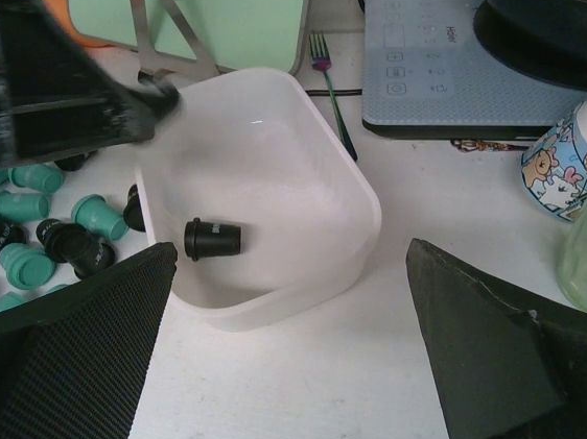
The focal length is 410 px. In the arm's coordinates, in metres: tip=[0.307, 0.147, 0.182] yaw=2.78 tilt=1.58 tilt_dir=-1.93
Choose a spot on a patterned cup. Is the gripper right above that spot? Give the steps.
Patterned cup: pixel (565, 165)
Where the gripper would land: (320, 390)
Error right in the picture ≈ 0.189 m
Error up in the picture ≈ 0.129 m
Picture right, in the arm's axes = (cos(yaw), sin(yaw)) = (cos(2.78), sin(2.78)) = (-0.935, 0.354)
Picture up, in the arm's axes = (-sin(yaw), cos(yaw)) = (-0.354, -0.935)
Move = error right × picture right + error up × picture up = 0.189 × (-0.935, 0.354) + 0.129 × (-0.354, -0.935) = (-0.222, -0.054) m
Goal = tip + move = (0.307, 0.147) + (-0.222, -0.054) = (0.085, 0.093) m
Distance to move = √((-0.222)² + (-0.054)²) = 0.228 m
Lined up (within 0.02 m)? 0.228 ≥ 0.02, so no
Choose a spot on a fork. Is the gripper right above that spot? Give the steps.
Fork: pixel (330, 97)
Where the gripper would land: (320, 390)
Error right in the picture ≈ 0.025 m
Error up in the picture ≈ 0.309 m
Picture right, in the arm's axes = (cos(yaw), sin(yaw)) = (cos(2.78), sin(2.78)) = (-0.935, 0.354)
Picture up, in the arm's axes = (-sin(yaw), cos(yaw)) = (-0.354, -0.935)
Move = error right × picture right + error up × picture up = 0.025 × (-0.935, 0.354) + 0.309 × (-0.354, -0.935) = (-0.133, -0.280) m
Goal = tip + move = (0.307, 0.147) + (-0.133, -0.280) = (0.174, -0.133) m
Distance to move = √((-0.133)² + (-0.280)²) = 0.310 m
Lined up (within 0.02 m)? 0.310 ≥ 0.02, so no
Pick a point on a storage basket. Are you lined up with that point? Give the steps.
Storage basket: pixel (361, 201)
Where the gripper would land: (320, 390)
Error right in the picture ≈ 0.041 m
Error up in the picture ≈ 0.119 m
Picture right, in the arm's axes = (cos(yaw), sin(yaw)) = (cos(2.78), sin(2.78)) = (-0.935, 0.354)
Picture up, in the arm's axes = (-sin(yaw), cos(yaw)) = (-0.354, -0.935)
Move = error right × picture right + error up × picture up = 0.041 × (-0.935, 0.354) + 0.119 × (-0.354, -0.935) = (-0.080, -0.097) m
Goal = tip + move = (0.307, 0.147) + (-0.080, -0.097) = (0.227, 0.050) m
Distance to move = √((-0.080)² + (-0.097)²) = 0.126 m
Lined up (within 0.02 m)? 0.126 ≥ 0.02, so no
